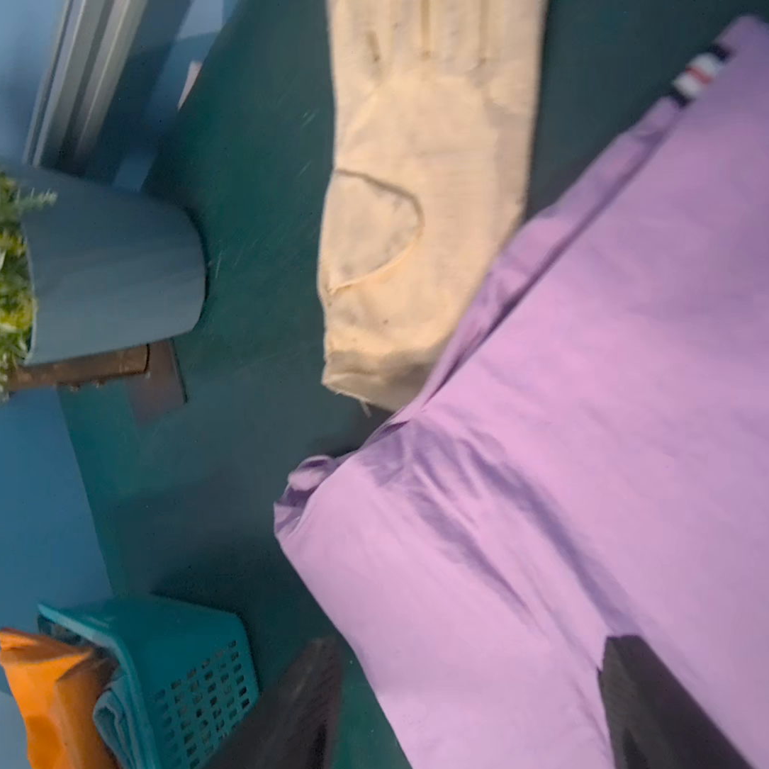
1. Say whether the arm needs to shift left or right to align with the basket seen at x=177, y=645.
Left, I think.
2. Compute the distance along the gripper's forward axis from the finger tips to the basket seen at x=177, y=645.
About 21.4 cm along the axis.
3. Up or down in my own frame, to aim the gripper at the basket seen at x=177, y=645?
You'd move down.
